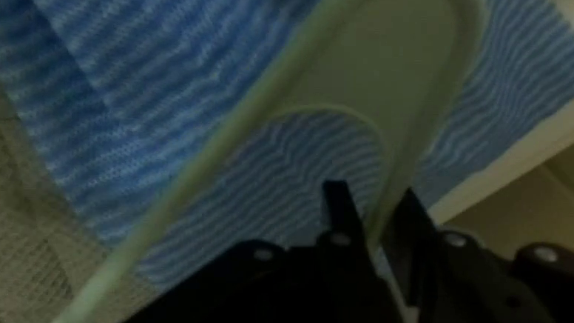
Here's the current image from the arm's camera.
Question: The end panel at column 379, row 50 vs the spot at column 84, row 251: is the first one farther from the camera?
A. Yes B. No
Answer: B

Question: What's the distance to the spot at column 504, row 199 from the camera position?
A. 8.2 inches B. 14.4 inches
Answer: B

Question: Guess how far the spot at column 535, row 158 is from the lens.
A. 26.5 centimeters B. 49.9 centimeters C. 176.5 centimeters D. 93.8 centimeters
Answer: A

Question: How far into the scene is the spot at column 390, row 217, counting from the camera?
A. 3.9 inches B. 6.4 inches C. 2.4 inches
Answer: B

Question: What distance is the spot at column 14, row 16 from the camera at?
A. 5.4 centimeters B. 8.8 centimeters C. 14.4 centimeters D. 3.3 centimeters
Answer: C

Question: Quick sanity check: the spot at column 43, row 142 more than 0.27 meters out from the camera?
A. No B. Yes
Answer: A

